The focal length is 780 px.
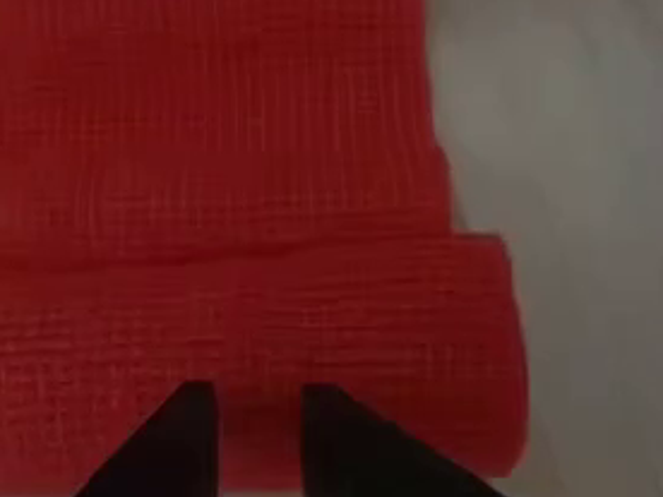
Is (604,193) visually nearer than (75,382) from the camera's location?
No

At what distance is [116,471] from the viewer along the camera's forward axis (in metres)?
0.073

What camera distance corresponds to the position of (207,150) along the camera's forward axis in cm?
13.7

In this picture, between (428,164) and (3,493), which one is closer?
(3,493)

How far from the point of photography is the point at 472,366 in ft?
0.391

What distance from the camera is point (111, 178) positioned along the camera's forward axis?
0.134 m

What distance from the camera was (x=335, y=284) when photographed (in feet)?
0.400

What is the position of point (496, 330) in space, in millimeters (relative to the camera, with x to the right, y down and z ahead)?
(24, 12, 121)

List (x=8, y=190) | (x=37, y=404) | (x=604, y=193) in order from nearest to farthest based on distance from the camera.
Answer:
1. (x=37, y=404)
2. (x=8, y=190)
3. (x=604, y=193)

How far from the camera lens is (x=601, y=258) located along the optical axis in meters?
0.151

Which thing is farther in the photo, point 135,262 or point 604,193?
point 604,193

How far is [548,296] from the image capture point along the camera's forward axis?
0.489ft

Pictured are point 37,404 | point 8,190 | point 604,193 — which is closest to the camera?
point 37,404

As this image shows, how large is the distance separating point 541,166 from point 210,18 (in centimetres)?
6.7

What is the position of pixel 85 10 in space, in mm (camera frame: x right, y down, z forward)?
(-46, -45, 141)

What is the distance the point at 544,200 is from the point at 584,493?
0.052m

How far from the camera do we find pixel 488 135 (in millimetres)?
155

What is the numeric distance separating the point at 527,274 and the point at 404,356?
1.63 inches

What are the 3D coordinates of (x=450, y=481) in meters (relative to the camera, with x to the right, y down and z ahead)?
(0.011, 0.022, 0.076)

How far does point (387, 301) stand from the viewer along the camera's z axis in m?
0.121

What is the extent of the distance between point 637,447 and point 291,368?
0.219 ft

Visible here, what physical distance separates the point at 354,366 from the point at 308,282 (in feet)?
0.049

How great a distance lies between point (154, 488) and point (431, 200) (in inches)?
3.25
